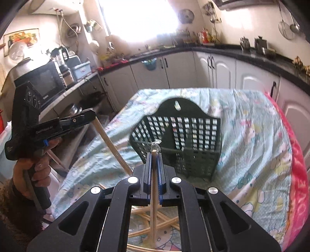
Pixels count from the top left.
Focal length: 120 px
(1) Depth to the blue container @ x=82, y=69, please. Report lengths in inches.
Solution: It's roughly 41.0 in from the lens.
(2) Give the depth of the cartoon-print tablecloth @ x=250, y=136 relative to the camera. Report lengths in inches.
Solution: Approximately 10.6 in.
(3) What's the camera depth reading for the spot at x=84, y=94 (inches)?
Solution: Roughly 57.7 in.
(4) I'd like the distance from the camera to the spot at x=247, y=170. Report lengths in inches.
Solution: Estimated at 7.9 in.
